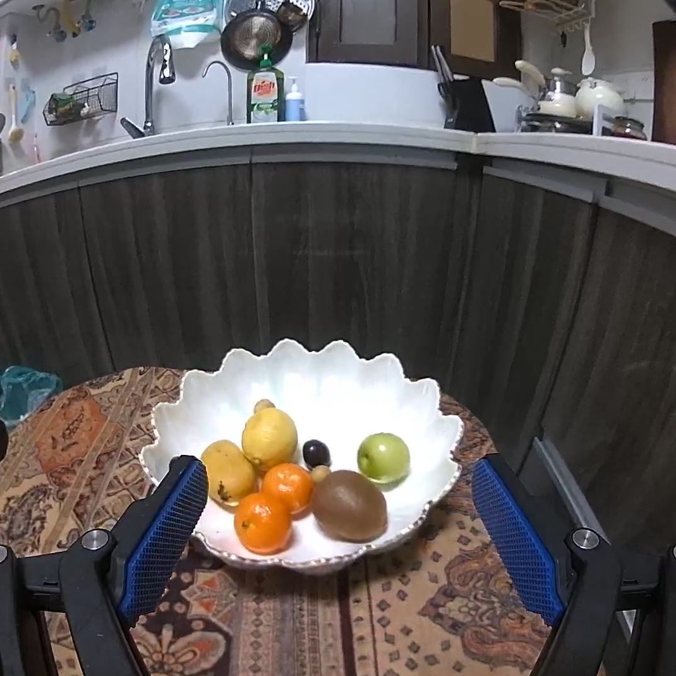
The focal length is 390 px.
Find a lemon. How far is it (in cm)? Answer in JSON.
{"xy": [269, 440], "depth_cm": 33.7}
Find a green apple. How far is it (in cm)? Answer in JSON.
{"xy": [383, 455], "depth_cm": 33.3}
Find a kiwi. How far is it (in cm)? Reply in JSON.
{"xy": [352, 507], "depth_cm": 27.8}
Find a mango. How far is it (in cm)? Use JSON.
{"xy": [227, 471], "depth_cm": 31.5}
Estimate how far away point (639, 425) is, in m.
0.294
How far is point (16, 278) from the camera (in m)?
0.740
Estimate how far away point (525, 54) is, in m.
0.987
